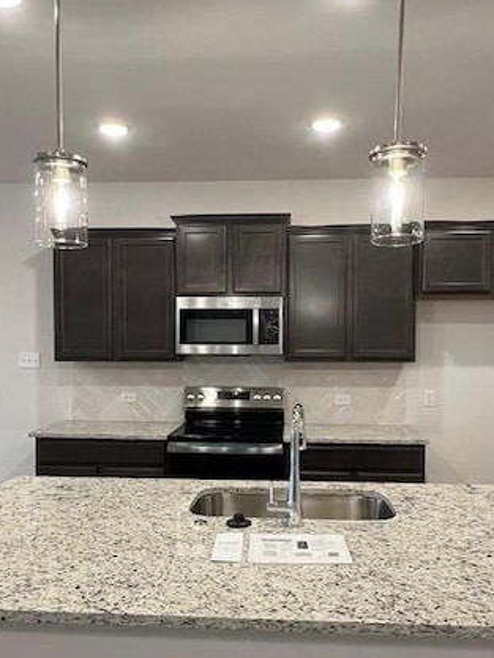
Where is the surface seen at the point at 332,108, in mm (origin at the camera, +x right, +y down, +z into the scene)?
(443, -1131, 3018)

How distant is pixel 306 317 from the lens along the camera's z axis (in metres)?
3.97

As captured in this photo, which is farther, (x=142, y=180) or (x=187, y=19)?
(x=142, y=180)

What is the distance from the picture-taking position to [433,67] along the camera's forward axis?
2.56 metres

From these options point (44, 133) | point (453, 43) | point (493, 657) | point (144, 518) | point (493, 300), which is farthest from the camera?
point (493, 300)

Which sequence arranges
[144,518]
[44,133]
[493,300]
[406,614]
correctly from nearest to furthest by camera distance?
[406,614], [144,518], [44,133], [493,300]

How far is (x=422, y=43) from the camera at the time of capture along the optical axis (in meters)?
2.36

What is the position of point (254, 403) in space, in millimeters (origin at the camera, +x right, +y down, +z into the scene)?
(57, 548, 4025)

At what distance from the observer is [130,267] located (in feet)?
13.4

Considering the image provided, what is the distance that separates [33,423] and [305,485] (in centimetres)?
294

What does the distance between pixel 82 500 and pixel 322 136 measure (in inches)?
97.3

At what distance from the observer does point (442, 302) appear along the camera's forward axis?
4.22m

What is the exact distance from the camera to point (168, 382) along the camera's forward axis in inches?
172

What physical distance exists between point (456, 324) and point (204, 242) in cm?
196

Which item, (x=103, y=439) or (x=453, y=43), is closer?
(x=453, y=43)

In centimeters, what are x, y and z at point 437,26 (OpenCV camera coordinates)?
(73, -114, 223)

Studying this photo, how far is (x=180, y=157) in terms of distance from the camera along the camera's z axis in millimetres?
3845

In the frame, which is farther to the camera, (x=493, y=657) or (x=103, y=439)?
(x=103, y=439)

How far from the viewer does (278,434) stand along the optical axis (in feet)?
12.6

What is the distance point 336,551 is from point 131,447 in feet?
7.74

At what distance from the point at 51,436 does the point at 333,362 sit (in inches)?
79.9

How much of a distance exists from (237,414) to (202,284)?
0.96 meters

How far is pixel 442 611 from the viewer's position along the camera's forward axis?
4.03ft
